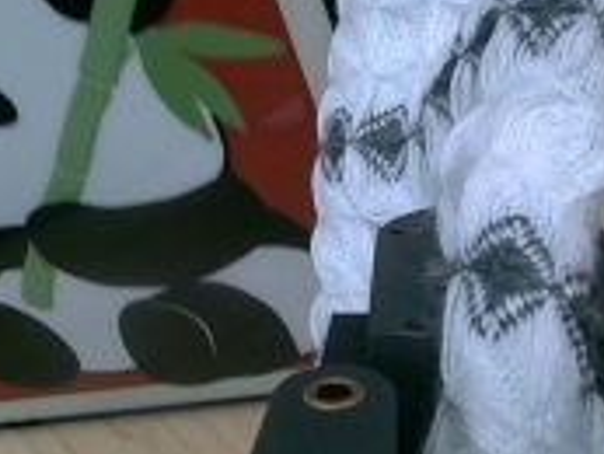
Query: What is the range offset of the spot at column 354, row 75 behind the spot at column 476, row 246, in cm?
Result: 3.4 cm
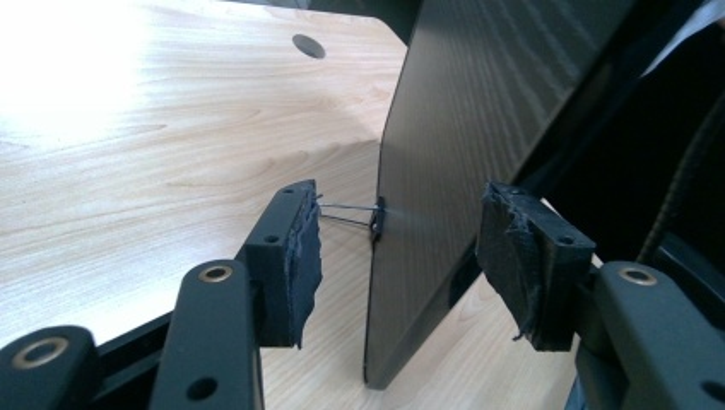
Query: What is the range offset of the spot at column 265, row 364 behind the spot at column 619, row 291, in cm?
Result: 17.9 cm
